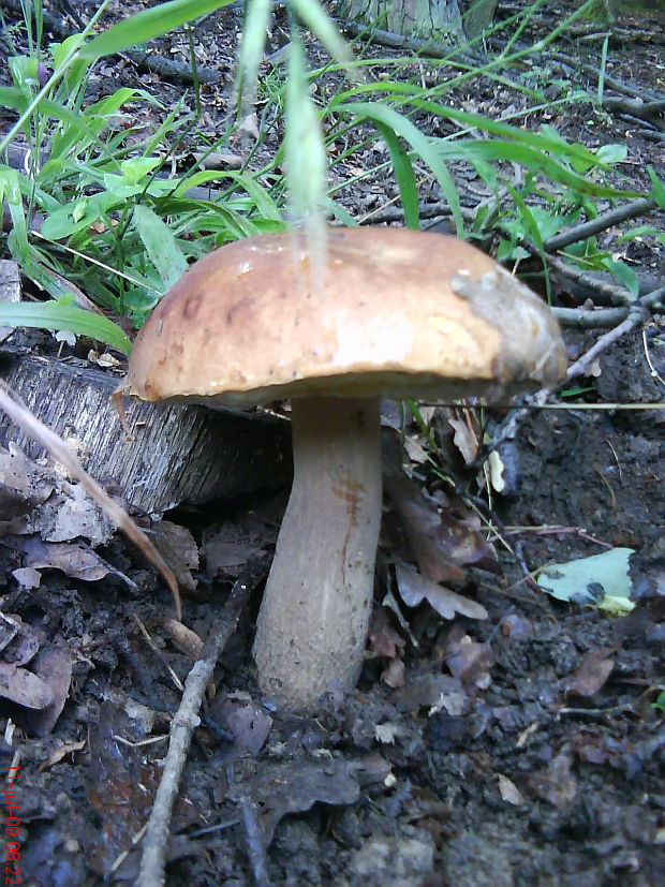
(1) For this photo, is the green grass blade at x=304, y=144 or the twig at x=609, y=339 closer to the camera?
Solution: The green grass blade is the nearer one.
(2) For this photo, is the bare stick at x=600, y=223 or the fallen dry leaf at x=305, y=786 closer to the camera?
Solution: The fallen dry leaf is the nearer one.
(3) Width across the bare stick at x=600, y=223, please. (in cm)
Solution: Looks like 0.7 cm.
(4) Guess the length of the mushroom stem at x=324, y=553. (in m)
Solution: Roughly 0.108 m.
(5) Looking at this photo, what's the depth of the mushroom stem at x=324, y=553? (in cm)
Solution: It's roughly 31.7 cm from the lens.
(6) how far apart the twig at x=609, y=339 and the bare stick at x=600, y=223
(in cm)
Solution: Just about 6.1 cm.
